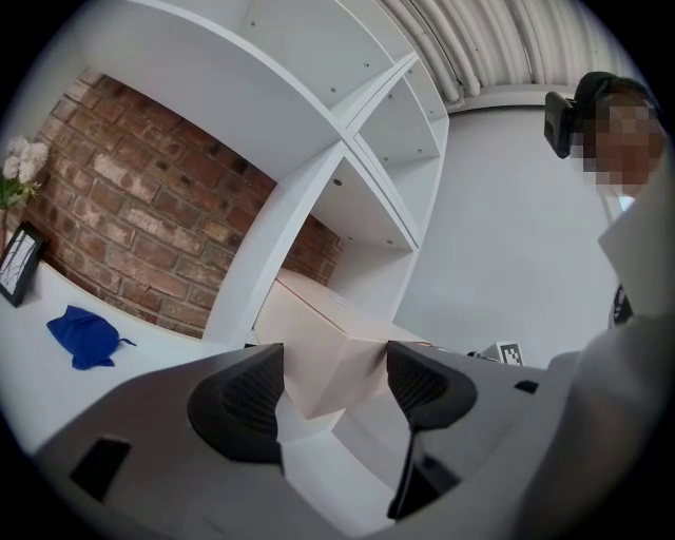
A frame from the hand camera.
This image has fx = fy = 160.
Input: Estimate the camera's range to point column 479, row 261. Use inches.
Output: 19.1 inches.
Input: What's the distance from my viewpoint to point column 430, row 317 in inches?
Output: Estimated at 21.1 inches.
Input: Estimate how far from the lens point column 369, row 174 is. Use inches.
Output: That's 8.1 inches.
Input: Need depth of point column 391, row 233 from the camera. Use inches.
Output: That's 12.2 inches.
Input: Depth order question: does point column 405, row 189 come after point column 284, row 220 going away from the camera? Write 1 for yes and 0 for no.
Output: 1
Input: I need the actual distance from point column 284, row 220 to point column 391, row 233, not the on-screen one. Use inches.
Output: They're about 8.9 inches apart.
Input: In this picture, how far from the camera is point column 372, row 227 in inches?
Output: I'd say 12.7 inches.
Input: Length of the straight line joining point column 405, row 189 and point column 369, row 174 in inches?
Output: It comes to 10.9 inches.
